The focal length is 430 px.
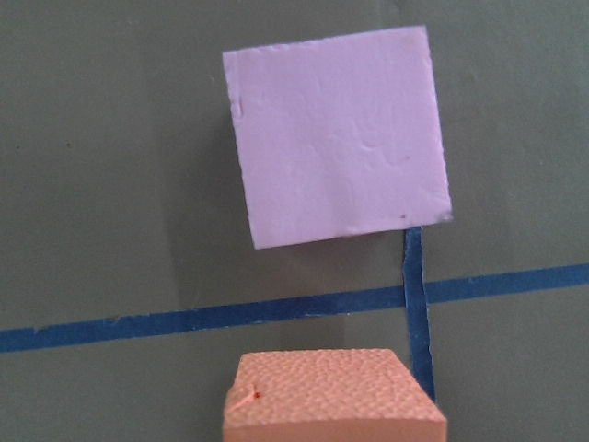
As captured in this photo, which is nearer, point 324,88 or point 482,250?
point 324,88

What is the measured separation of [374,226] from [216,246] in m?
0.082

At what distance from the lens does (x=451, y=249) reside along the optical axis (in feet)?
0.633

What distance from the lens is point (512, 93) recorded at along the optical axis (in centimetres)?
19.1

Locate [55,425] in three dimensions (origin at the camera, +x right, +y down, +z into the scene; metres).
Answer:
(-0.105, 0.090, 0.187)

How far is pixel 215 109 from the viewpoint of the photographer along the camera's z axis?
185 millimetres

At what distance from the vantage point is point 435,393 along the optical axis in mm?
195

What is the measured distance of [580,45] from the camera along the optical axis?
19.2 centimetres

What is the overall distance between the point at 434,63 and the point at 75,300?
0.189 meters

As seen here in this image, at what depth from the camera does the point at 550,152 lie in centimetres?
19.3

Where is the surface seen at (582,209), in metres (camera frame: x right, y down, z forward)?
(0.132, -0.006, 0.195)

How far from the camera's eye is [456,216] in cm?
19.2

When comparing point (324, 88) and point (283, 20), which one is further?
point (283, 20)

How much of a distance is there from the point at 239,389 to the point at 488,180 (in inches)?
5.54

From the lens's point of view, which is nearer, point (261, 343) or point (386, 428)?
point (386, 428)

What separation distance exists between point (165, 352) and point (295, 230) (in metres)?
0.099

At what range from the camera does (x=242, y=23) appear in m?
0.183

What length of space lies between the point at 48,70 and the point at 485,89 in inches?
7.47

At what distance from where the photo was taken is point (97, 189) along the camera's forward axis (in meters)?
0.184

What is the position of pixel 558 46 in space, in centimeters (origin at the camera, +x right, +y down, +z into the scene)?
(11.9, -7.9, 19.1)

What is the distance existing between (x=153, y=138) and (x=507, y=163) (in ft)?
0.516
